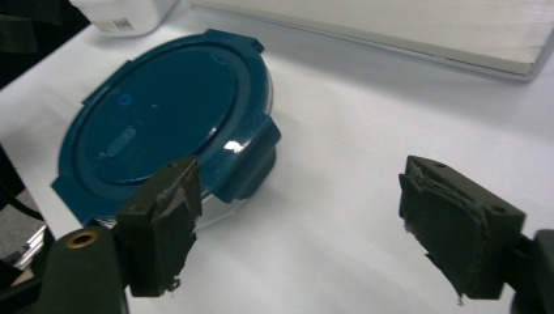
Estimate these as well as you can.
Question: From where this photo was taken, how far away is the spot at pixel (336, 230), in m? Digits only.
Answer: 0.180

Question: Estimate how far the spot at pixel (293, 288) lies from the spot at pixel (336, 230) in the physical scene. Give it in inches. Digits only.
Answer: 1.7

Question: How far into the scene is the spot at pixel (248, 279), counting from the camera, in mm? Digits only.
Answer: 180

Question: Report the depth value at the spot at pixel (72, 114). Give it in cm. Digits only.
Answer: 33.3

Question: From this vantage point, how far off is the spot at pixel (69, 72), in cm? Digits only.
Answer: 39.2

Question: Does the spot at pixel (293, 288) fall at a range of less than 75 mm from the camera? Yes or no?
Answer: No

